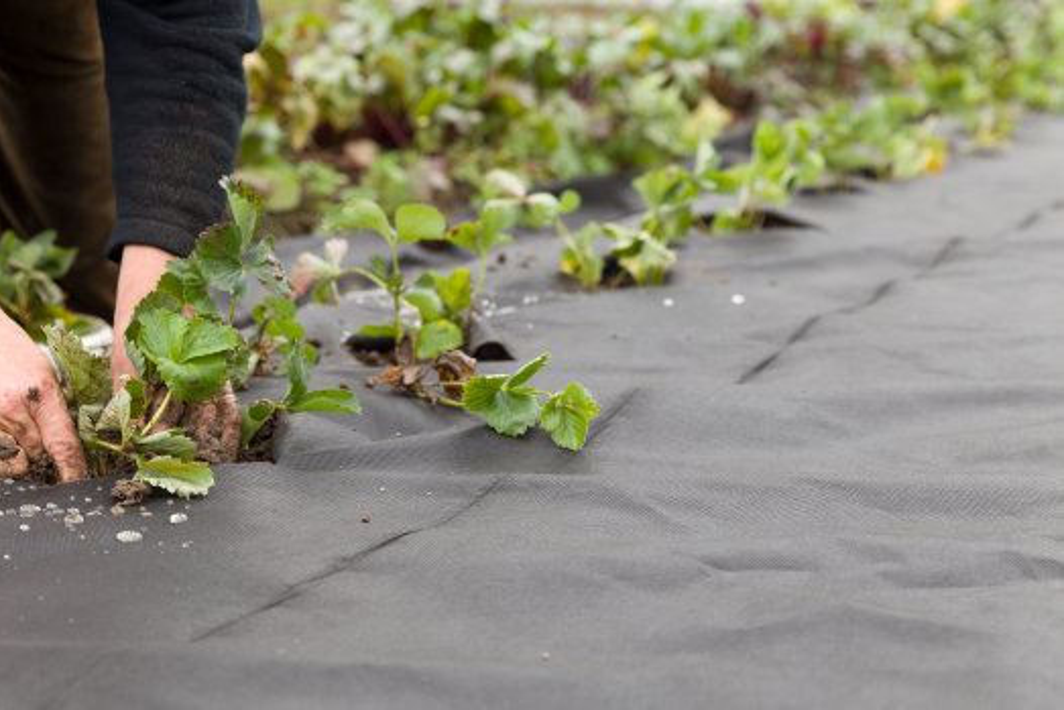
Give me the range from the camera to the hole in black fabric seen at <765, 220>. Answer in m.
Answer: Around 2.40 m
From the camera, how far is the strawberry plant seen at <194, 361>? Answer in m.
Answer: Around 1.37 m
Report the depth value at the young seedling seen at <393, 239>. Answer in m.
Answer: Around 1.67 m
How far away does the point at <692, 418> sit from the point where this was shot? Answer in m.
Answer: Around 1.55 m
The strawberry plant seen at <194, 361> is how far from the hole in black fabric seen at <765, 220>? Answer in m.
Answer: Around 1.22 m
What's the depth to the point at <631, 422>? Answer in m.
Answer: Around 1.55 m
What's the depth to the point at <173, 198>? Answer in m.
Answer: Around 1.50 m
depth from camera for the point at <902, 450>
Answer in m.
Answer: Around 1.49 m
